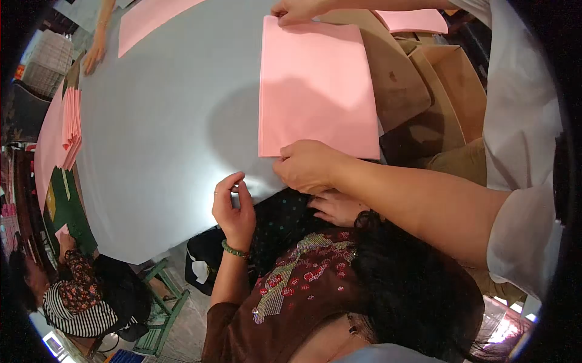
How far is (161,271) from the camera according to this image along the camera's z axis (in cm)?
74.3

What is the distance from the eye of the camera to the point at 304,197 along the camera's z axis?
0.406 m

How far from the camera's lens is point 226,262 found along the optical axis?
0.325 m

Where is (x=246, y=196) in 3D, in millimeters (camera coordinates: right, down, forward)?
(-61, 27, 310)

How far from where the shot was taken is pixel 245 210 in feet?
0.992

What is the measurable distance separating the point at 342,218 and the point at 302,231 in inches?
3.79

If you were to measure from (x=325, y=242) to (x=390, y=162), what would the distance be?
0.697m

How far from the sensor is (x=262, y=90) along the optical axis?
0.343 m

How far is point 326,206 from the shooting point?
0.354 meters

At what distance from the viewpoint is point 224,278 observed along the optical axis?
325 millimetres

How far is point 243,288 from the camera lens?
1.056ft

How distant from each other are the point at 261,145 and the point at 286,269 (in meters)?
0.225

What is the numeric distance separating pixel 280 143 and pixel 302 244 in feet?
0.635

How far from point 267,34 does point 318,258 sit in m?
0.466

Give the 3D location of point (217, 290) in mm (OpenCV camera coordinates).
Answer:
(-140, 235, 331)

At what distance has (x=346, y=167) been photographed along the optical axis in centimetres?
22.8

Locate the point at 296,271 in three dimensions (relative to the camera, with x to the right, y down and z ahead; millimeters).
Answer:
(20, 137, 255)
